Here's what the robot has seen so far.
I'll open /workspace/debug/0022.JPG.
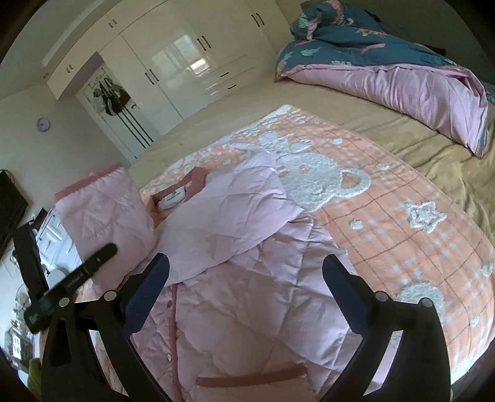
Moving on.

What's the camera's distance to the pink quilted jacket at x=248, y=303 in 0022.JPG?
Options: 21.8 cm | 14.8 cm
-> 21.8 cm
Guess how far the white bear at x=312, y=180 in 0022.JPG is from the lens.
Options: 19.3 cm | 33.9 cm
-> 33.9 cm
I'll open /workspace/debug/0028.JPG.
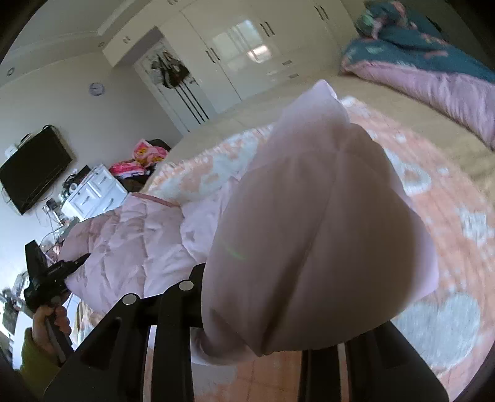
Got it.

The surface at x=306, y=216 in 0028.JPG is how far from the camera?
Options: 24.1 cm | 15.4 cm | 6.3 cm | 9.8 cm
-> 6.3 cm
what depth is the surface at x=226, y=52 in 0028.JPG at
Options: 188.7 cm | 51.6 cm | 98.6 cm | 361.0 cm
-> 188.7 cm
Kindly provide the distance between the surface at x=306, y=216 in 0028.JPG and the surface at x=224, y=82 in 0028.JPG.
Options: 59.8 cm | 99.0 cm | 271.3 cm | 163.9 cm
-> 271.3 cm
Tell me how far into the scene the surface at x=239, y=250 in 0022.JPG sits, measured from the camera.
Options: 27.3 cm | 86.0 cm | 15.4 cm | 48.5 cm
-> 27.3 cm
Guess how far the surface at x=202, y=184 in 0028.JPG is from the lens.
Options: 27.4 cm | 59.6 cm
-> 59.6 cm
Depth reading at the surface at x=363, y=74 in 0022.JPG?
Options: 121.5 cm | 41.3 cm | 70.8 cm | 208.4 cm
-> 41.3 cm
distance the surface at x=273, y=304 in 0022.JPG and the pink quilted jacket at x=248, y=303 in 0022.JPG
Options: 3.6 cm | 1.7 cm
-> 3.6 cm
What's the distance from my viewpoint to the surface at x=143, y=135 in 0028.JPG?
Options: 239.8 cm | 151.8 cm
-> 239.8 cm
